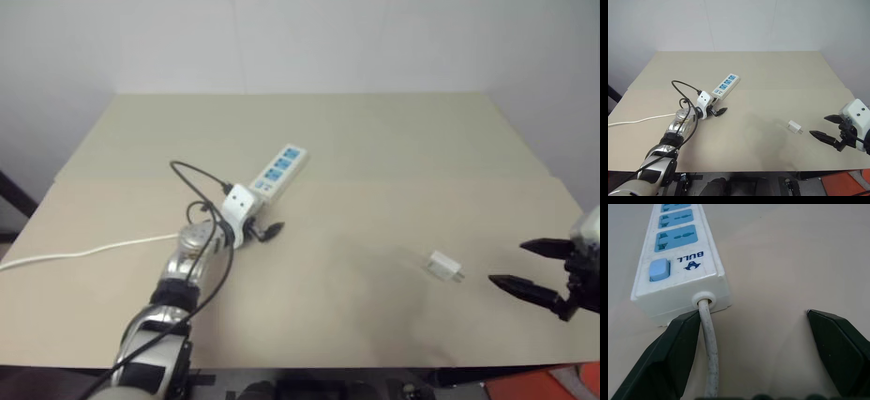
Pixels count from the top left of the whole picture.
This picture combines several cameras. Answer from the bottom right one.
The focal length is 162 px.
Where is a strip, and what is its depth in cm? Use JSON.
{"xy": [681, 265], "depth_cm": 10.0}
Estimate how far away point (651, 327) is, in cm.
12.0
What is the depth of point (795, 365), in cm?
9.2
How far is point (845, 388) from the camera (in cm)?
6.7
